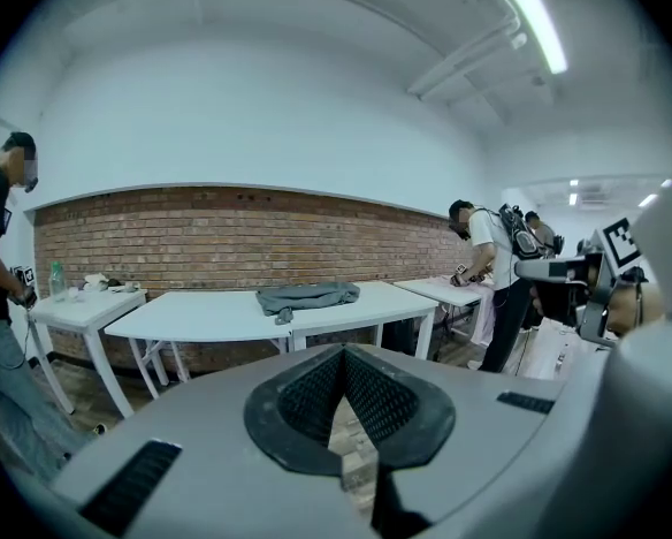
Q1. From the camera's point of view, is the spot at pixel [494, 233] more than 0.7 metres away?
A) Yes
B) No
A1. A) Yes

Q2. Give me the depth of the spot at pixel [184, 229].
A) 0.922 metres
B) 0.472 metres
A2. A) 0.922 metres

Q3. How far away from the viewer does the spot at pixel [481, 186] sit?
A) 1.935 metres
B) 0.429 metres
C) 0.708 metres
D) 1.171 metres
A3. A) 1.935 metres

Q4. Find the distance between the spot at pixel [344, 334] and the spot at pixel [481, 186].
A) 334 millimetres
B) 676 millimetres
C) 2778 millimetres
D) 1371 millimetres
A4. C) 2778 millimetres

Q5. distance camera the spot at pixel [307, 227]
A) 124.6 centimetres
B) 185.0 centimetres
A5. A) 124.6 centimetres

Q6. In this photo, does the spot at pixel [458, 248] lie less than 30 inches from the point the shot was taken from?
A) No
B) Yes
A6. A) No

